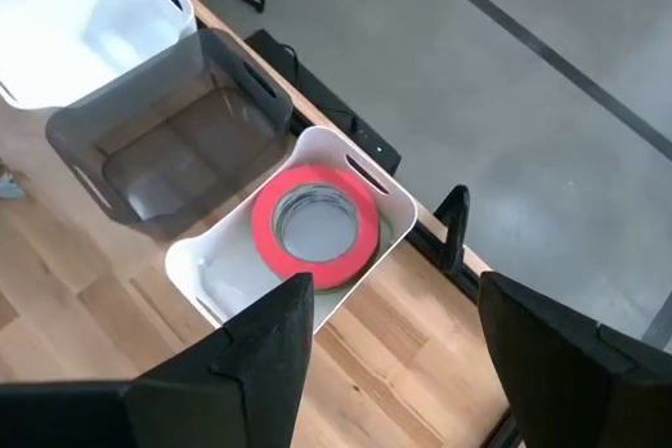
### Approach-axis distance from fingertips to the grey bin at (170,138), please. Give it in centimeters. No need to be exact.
Close to 37 cm.

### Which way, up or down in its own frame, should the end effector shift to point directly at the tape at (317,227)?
In the gripper's frame, pointing straight at the tape at (317,227) requires the gripper to move down.

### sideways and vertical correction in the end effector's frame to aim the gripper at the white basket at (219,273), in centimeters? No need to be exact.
Shift 16 cm to the left and 14 cm down.

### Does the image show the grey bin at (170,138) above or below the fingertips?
In the image, the grey bin at (170,138) is above the fingertips.

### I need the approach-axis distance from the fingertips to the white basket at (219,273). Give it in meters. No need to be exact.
Looks like 0.28 m.

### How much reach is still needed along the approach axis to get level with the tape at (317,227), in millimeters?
306 mm more.

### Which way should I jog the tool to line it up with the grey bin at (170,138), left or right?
Left.

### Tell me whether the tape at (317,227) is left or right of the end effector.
That's left.

